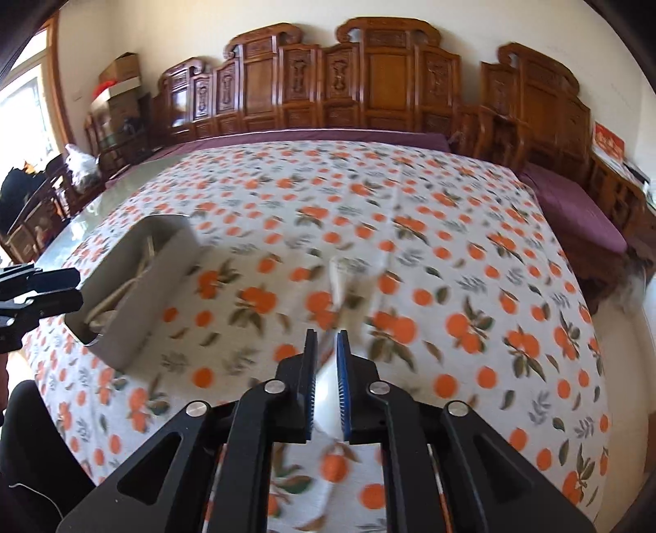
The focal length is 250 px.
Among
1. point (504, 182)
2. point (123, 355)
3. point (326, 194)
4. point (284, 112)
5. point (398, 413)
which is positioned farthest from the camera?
point (284, 112)

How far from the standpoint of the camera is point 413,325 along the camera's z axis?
22.1 centimetres

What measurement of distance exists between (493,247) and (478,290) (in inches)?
3.64

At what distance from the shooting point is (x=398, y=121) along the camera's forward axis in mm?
1017

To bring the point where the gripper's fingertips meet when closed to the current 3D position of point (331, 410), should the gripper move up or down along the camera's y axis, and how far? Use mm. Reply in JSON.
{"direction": "down", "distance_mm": 65}

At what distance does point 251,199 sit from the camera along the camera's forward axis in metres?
0.407

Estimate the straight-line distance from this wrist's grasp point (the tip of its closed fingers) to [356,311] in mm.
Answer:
111

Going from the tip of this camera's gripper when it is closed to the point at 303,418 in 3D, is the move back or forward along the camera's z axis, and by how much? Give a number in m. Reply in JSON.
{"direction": "back", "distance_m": 0.059}

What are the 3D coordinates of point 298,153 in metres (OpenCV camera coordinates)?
(-0.067, -0.298, 0.555)

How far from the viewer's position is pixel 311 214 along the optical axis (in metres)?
0.356

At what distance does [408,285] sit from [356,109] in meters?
1.152

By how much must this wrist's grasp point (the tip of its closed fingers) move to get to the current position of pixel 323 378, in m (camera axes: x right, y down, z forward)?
(-0.004, 0.039, 0.050)

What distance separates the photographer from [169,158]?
0.743 meters

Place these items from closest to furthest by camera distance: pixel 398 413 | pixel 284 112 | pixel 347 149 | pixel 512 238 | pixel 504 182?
pixel 398 413 < pixel 512 238 < pixel 504 182 < pixel 347 149 < pixel 284 112

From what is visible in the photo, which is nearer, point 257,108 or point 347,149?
point 347,149

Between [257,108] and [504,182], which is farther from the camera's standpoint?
[257,108]

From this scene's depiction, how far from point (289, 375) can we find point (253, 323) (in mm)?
157

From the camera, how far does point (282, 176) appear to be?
18.10 inches

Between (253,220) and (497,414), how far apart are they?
379 mm

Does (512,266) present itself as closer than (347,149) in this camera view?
Yes

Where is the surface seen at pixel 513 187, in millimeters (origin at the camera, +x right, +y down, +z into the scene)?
(407, -195, 414)

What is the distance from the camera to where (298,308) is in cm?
24.4

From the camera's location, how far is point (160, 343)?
22.0 cm

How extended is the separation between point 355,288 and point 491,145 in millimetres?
634

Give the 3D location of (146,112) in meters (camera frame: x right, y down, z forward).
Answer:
(-1.484, -1.352, 1.338)

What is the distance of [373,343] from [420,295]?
74 mm

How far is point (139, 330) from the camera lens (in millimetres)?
214
